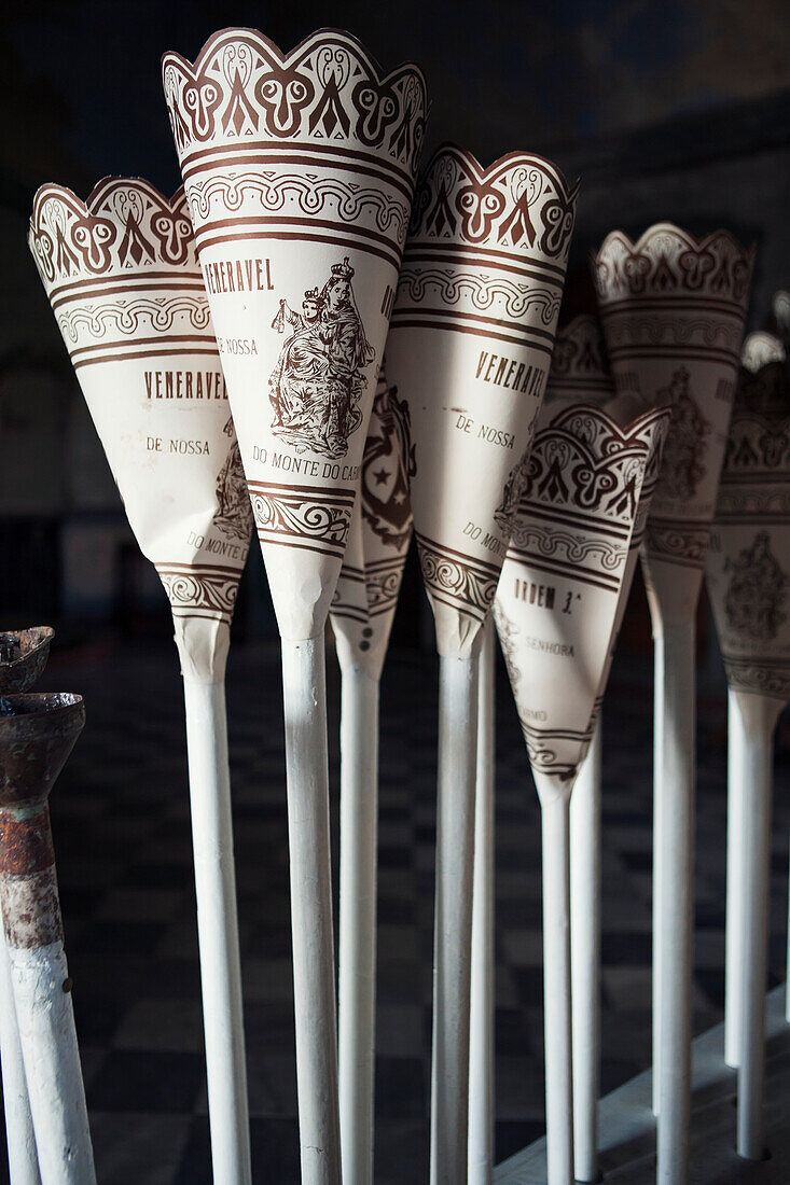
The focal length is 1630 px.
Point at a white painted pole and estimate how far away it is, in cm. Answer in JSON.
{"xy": [656, 862], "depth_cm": 127.8}
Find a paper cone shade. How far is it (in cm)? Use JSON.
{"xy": [301, 270], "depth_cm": 89.7}
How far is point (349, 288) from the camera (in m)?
0.905
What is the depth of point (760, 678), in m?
1.333
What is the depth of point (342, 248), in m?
0.898
